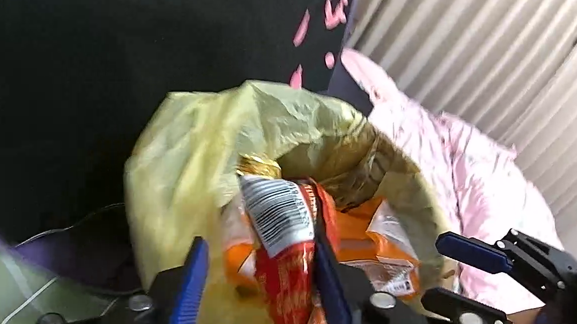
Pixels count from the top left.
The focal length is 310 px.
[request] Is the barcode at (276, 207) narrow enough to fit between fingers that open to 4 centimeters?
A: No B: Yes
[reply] B: Yes
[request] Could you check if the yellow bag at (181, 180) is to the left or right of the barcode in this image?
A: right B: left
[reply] B: left
